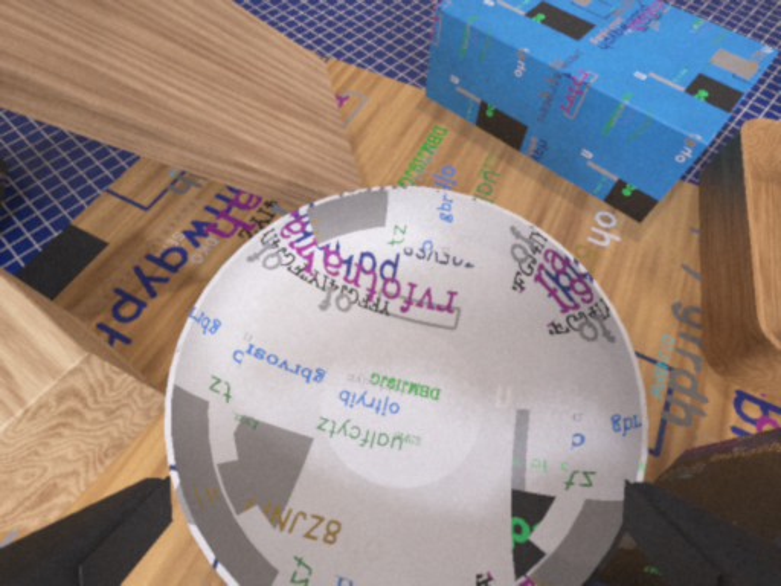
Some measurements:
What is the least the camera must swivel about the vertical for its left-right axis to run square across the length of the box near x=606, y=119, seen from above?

50°

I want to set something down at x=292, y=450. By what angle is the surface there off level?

32°

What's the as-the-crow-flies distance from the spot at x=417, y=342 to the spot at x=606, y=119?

12.8 centimeters

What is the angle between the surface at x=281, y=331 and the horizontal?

38°

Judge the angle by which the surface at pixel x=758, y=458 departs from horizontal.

90°

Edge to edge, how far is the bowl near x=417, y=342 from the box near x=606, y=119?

7.4 centimeters

